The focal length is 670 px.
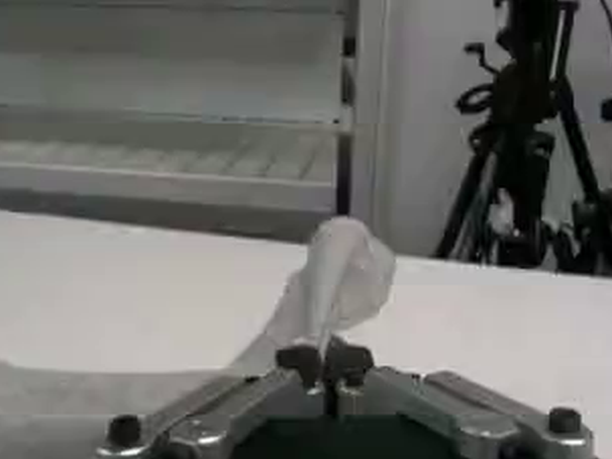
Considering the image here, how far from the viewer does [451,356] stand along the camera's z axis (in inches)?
15.36

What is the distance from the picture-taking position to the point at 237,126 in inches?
49.51

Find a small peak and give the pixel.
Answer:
(336,273)

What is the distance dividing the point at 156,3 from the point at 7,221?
30.73 inches

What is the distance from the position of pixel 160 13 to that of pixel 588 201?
829 millimetres

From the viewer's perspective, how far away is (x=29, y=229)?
1.871ft

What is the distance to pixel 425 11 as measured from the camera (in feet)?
4.380

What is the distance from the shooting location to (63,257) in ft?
1.694

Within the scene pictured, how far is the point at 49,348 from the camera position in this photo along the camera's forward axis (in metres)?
0.394

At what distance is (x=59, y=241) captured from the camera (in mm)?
547

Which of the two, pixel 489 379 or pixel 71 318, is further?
pixel 71 318

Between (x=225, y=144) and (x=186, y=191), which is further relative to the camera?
(x=225, y=144)

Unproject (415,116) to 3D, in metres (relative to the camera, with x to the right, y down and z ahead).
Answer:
(0.229, -0.238, 1.404)

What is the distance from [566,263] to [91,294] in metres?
0.774

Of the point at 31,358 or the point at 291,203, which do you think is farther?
the point at 291,203

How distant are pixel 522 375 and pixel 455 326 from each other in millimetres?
61

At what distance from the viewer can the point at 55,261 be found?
508mm

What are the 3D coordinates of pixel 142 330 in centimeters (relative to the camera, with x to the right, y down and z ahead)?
(-10.1, 6.2, 41.4)
